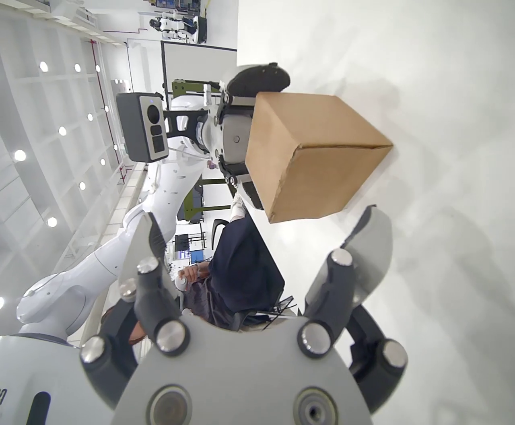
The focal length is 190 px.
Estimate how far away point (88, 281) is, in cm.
43.3
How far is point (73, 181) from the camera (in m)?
4.846
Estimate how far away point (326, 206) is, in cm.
17.7
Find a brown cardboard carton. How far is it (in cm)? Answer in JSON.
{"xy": [312, 151], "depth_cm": 11.9}
